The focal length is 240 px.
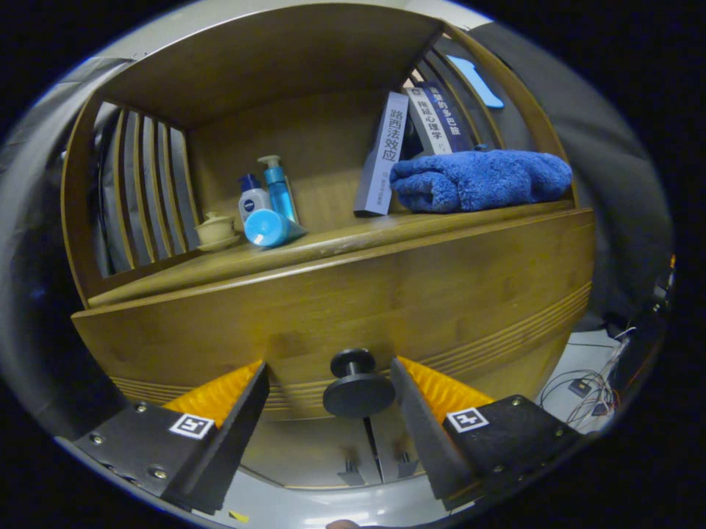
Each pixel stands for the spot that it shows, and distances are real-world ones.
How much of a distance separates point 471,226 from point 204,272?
183mm

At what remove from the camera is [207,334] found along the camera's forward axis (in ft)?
0.408

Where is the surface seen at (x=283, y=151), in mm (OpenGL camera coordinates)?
(-141, 279, -447)

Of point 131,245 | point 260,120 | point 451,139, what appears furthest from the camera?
point 260,120

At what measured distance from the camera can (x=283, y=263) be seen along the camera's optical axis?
0.450 ft

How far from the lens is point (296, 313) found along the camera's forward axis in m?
0.129

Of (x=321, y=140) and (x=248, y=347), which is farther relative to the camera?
(x=321, y=140)

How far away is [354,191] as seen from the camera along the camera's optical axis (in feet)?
1.576

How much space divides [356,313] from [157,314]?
13.1 cm

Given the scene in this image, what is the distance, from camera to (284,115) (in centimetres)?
42.7

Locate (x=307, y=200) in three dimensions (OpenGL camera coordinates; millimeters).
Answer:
(-90, 152, -473)

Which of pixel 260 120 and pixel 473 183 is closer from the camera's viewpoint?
pixel 473 183

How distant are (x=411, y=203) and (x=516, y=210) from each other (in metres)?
0.119

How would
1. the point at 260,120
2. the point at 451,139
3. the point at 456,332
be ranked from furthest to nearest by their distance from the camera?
the point at 260,120
the point at 451,139
the point at 456,332

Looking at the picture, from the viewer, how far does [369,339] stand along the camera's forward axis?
139 mm

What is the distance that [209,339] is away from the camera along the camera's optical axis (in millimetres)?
125

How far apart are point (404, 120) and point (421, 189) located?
0.661ft

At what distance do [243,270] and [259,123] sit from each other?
19.22 inches

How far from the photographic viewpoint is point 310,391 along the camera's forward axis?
5.57 inches

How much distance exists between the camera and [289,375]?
137 millimetres

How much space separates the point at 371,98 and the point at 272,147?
0.276m

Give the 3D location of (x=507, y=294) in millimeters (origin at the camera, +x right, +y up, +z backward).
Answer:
(114, -23, -150)

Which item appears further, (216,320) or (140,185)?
(140,185)
